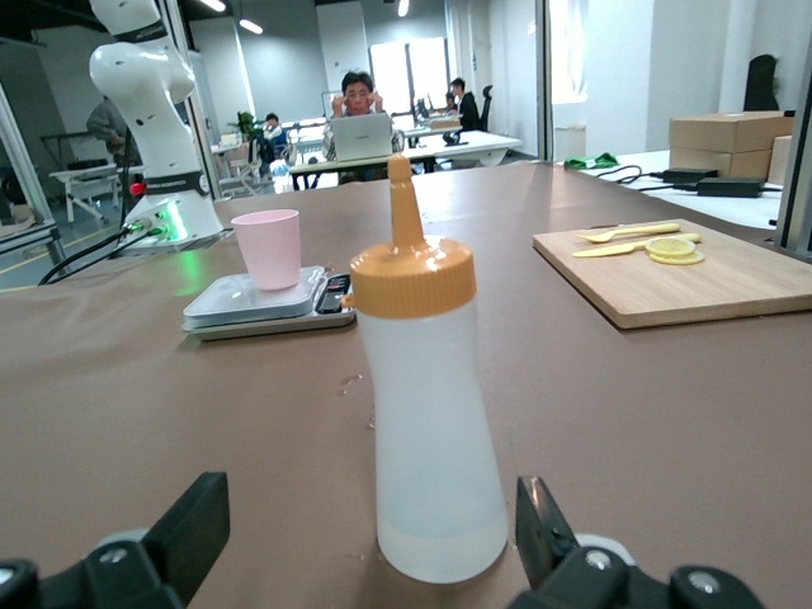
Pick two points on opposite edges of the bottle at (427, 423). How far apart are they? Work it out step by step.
Actual size: about 19.9 cm
Edge pixels: (392, 157), (449, 583)
Apparent size = sqrt((449 - 392)^2 + (583 - 157)^2) = 430 px
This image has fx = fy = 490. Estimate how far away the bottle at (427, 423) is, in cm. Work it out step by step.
Depth = focal length * actual size / apparent size = 490 * 19.9 / 430 = 22.7 cm
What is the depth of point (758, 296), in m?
0.47
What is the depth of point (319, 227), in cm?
108.4
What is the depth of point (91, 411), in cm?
43.6
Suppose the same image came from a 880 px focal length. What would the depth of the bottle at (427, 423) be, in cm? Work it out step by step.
Depth = focal length * actual size / apparent size = 880 * 19.9 / 430 = 40.7 cm
